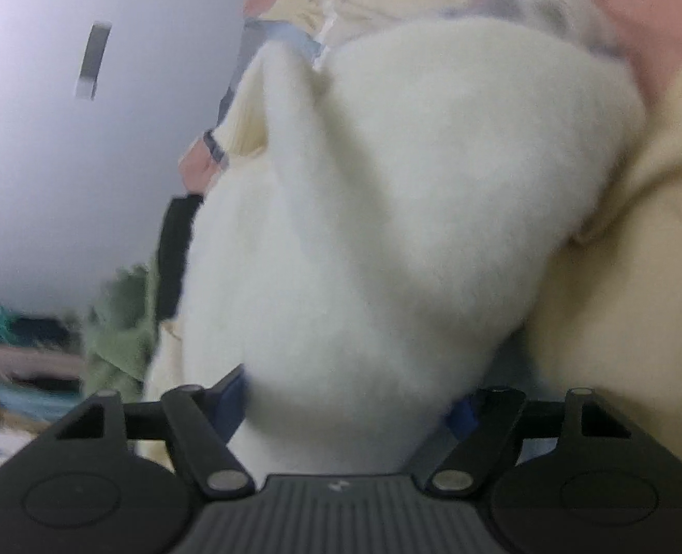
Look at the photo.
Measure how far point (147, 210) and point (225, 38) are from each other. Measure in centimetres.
Approximately 100.0cm.

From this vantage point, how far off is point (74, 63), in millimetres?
1248mm, roughly.

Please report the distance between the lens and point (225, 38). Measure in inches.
57.2in or so.

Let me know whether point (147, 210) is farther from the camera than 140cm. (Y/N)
Y

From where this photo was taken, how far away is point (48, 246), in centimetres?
Approximately 177.8cm.

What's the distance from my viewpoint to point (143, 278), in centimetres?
That's 87.5cm.

